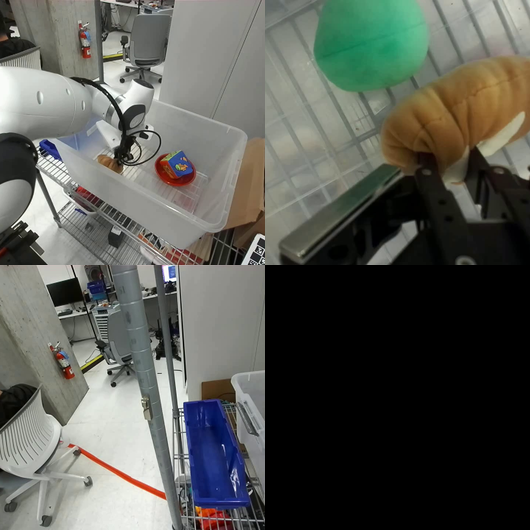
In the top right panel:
Estimate how far from the lens point (458, 57) is. Report lengths in cm. Answer: 19.9
What is the true 3D distance from the green plush at pixel (371, 45) to the pillow at pixel (479, 97) (cm)? Answer: 6.4
Does the green plush at pixel (371, 45) fall at a range of less than 8 cm from the camera? Answer: Nope.
Does point (436, 34) sit beyond the 8.2 cm mark from the camera? Answer: Yep.
Could you tell me how far apart point (490, 132) and point (458, 57) really are (cm)? Answer: 7.4
Is the distance from the camera to point (508, 230) smaller than the distance from the camera to the pillow at pixel (479, 97)? Answer: Yep.
